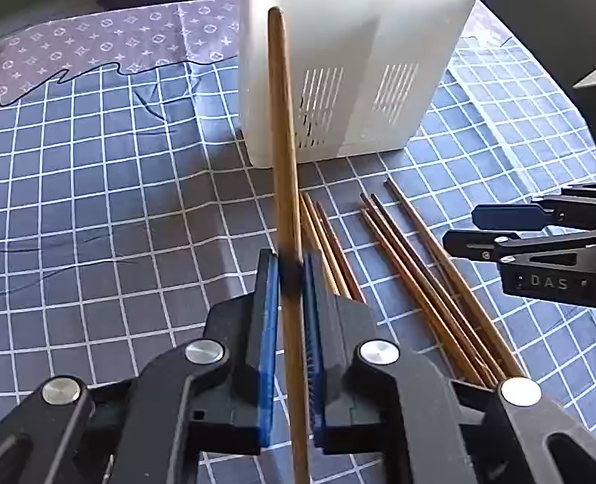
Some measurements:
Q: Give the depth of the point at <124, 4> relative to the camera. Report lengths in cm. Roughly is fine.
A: 152 cm
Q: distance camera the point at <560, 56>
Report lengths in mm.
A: 752 mm
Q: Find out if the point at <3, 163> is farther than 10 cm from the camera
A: yes
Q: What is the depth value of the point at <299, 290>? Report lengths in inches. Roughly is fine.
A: 5 in
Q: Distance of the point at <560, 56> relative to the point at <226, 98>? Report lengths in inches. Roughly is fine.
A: 29 in
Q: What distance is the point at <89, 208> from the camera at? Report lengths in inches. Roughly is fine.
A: 12 in
